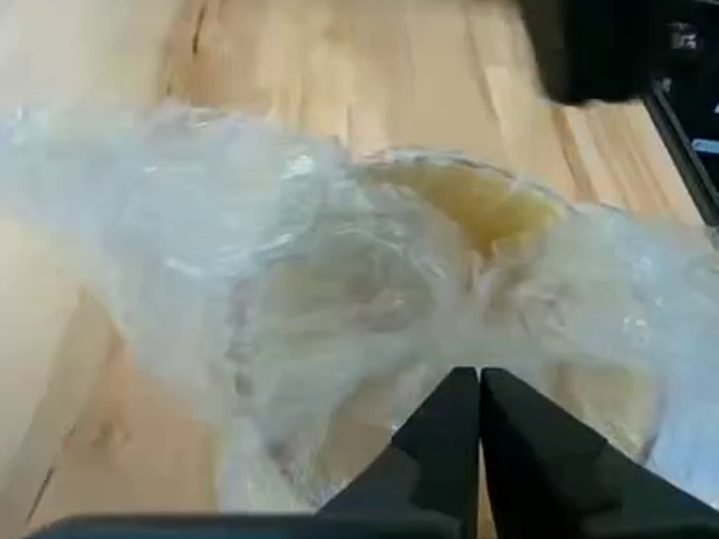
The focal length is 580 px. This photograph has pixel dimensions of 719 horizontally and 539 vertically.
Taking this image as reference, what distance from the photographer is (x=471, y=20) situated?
0.44 metres

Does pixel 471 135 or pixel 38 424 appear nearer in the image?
pixel 38 424

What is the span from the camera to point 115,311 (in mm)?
238

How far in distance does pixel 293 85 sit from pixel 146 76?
0.08 metres

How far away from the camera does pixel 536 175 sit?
1.080 feet

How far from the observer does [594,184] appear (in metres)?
0.33

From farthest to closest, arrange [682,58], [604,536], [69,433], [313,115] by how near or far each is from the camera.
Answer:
[682,58], [313,115], [69,433], [604,536]

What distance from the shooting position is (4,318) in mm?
232

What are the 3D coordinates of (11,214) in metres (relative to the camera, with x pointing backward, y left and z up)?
(-0.264, 0.146, 0.023)

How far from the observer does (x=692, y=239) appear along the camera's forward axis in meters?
0.29

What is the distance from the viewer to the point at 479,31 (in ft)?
1.42

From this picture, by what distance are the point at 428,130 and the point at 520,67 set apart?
0.372ft

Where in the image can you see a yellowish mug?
[479, 203]

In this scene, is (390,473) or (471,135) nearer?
(390,473)

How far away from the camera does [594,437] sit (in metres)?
0.07

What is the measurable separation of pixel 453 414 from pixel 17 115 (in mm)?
302

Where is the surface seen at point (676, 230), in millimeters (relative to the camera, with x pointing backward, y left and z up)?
(-301, -173, 21)

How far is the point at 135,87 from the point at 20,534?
232 mm
